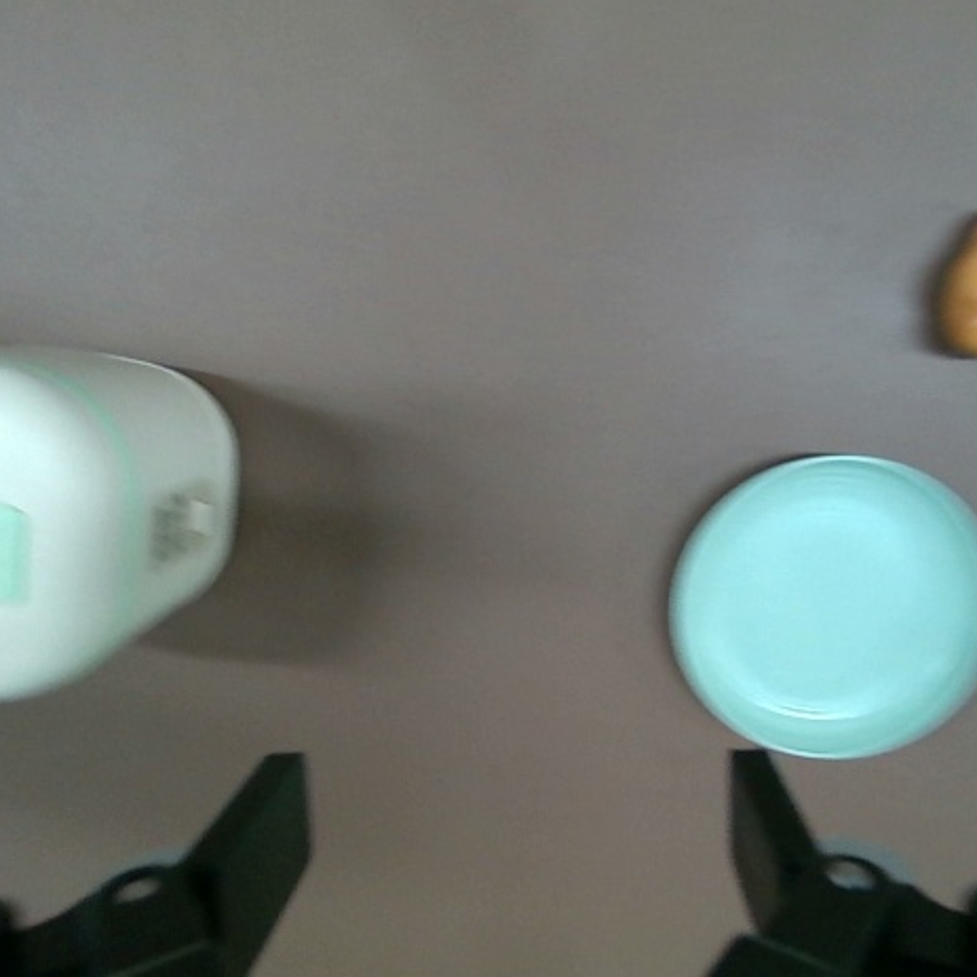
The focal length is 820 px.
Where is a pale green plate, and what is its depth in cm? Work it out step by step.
Pixel: (836, 604)
Opposite edges: (835, 456), (835, 758)
Apparent size = 758 − 456 = 302 px
Real size ≈ 19.8 cm
Distance = focal length × real size ÷ apparent size = 820 × 19.8 ÷ 302 = 53.8 cm
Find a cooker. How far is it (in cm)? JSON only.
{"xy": [41, 524], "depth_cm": 35.6}
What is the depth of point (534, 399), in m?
0.520
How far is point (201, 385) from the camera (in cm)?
52.7
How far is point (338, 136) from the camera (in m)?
0.500
